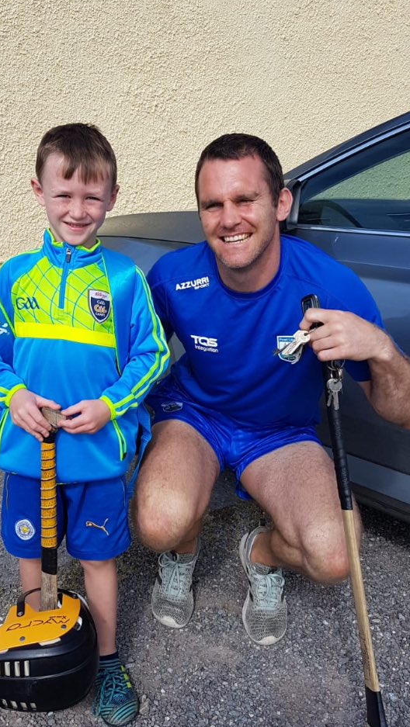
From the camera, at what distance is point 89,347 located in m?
1.82

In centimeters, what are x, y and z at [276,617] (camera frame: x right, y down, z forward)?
(21, 76, 218)

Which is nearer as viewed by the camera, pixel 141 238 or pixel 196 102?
pixel 141 238

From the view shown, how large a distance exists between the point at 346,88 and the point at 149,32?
2.12 metres

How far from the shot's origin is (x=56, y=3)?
4.91 metres

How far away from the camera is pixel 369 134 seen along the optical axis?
247 centimetres

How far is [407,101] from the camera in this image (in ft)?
23.5

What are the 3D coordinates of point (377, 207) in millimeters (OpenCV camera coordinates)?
(618, -558, 2593)

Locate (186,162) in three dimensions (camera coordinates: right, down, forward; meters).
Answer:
(-0.14, -1.60, 5.75)

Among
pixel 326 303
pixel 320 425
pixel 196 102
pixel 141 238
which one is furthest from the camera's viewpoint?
pixel 196 102

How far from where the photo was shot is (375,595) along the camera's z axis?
93.4 inches

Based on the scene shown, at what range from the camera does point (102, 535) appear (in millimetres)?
1900

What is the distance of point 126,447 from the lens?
1.87 metres

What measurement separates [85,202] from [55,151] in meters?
0.14

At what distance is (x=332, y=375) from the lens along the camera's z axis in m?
1.75

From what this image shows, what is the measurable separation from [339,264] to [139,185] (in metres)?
3.71

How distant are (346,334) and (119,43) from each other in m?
4.19

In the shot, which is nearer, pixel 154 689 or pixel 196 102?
pixel 154 689

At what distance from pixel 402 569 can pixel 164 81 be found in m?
4.21

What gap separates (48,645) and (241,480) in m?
0.86

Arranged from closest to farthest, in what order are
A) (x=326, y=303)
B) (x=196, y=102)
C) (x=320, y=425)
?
(x=326, y=303) → (x=320, y=425) → (x=196, y=102)

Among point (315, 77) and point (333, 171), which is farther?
point (315, 77)

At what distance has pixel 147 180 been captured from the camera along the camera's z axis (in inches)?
221
